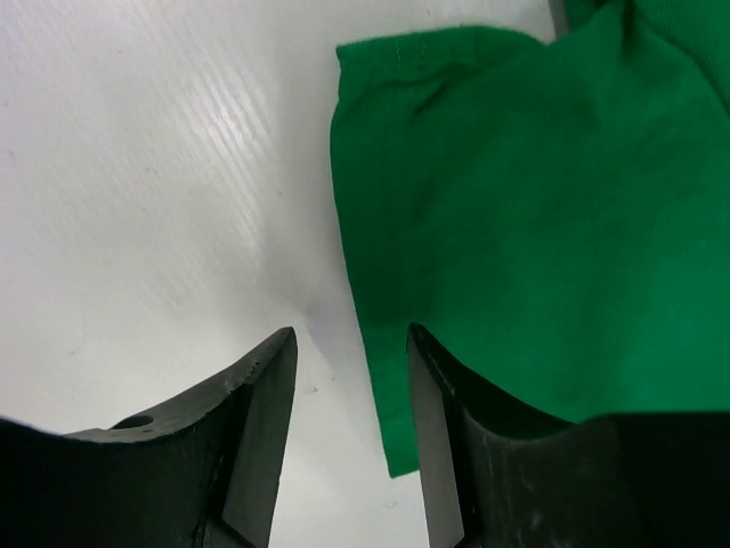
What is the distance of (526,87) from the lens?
119 mm

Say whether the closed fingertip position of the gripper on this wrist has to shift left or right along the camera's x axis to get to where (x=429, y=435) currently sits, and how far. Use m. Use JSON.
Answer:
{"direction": "right", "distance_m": 0.020}

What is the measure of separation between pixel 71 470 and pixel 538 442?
0.147 ft

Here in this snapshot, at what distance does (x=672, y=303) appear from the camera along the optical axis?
0.490ft

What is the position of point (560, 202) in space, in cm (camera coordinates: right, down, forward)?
(5.9, -2.3, 13.7)

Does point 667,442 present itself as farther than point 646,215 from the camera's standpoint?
No

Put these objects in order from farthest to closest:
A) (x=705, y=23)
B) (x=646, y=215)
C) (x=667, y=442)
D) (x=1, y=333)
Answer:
(x=1, y=333)
(x=646, y=215)
(x=705, y=23)
(x=667, y=442)

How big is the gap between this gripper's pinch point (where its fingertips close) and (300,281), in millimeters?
26

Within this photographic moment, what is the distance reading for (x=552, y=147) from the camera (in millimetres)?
128

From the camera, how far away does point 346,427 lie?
0.194m

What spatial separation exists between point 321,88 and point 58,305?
0.392ft

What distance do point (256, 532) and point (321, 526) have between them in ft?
0.515

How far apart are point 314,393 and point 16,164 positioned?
0.411 feet

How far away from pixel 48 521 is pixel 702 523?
53 millimetres

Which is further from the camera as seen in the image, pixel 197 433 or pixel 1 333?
pixel 1 333

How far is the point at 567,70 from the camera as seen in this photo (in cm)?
11.5

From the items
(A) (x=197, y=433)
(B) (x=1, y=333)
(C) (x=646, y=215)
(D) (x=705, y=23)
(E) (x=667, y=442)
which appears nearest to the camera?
(E) (x=667, y=442)

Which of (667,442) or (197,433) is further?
(197,433)

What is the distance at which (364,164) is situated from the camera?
5.14 inches

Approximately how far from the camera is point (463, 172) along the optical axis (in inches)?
5.20

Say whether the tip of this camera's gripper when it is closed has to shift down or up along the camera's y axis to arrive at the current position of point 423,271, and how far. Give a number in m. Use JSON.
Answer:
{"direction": "up", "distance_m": 0.021}

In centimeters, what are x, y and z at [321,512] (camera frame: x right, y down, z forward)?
(-2.4, 12.0, 22.9)

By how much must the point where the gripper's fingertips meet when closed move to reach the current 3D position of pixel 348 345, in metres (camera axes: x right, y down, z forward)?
(-0.002, 0.006, 0.021)

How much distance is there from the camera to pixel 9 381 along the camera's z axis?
17.6 cm

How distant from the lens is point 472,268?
0.148 meters

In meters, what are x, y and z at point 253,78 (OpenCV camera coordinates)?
(-0.030, -0.053, 0.119)
